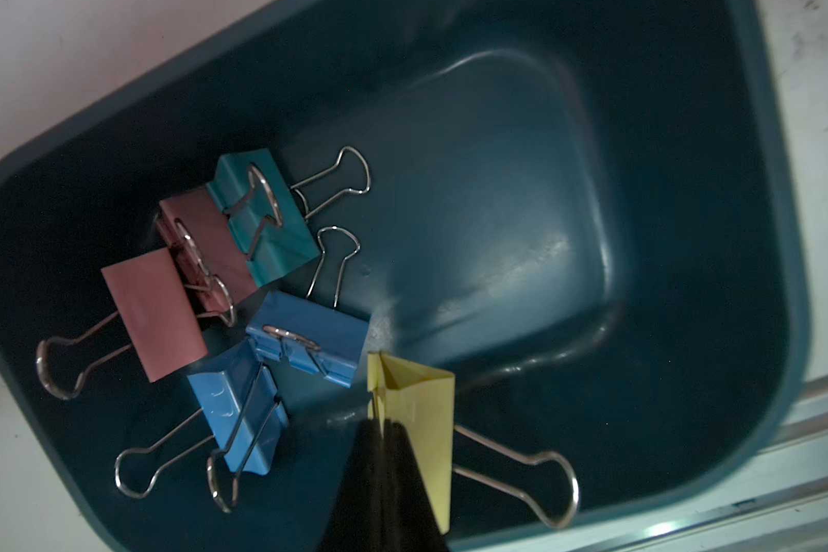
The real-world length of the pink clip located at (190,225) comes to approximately 4.9 centimetres.
